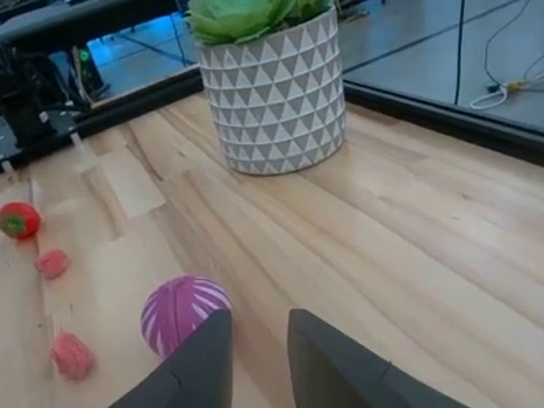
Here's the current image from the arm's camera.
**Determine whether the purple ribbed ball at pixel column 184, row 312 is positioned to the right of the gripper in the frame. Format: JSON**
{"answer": false}

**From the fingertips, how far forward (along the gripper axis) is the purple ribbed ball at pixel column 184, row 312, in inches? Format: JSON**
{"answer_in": 5.0}

